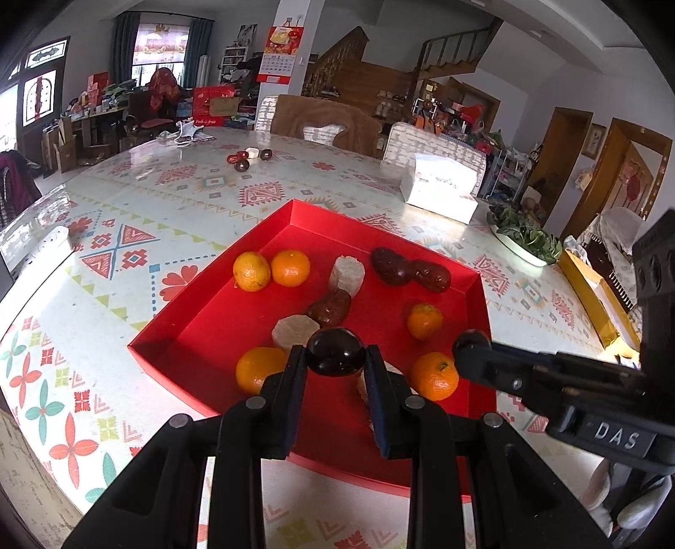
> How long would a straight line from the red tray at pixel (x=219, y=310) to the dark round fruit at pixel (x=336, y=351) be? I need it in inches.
around 4.9 inches
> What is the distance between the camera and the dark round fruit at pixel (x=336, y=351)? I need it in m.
around 0.110 metres
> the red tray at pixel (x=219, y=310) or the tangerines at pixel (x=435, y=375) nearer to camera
the tangerines
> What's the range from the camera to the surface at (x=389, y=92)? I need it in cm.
around 302.0 centimetres
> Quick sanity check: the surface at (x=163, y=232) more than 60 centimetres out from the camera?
no
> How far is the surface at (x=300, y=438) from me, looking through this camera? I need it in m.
around 0.136 metres
